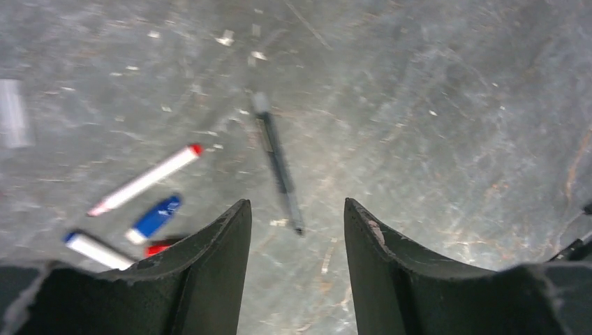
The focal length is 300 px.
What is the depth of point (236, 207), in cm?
12.9
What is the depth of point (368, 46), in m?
0.24
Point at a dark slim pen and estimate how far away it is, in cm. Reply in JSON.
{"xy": [266, 125], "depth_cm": 22.6}
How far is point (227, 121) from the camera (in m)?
0.22
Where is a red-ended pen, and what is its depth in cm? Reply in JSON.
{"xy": [188, 155], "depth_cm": 20.8}
